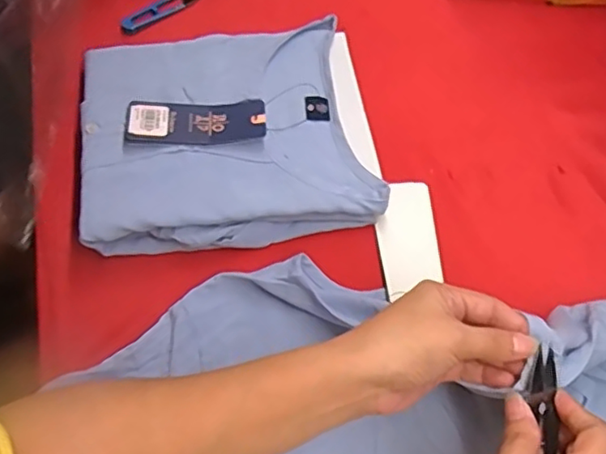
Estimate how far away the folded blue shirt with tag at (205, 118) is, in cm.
54.0
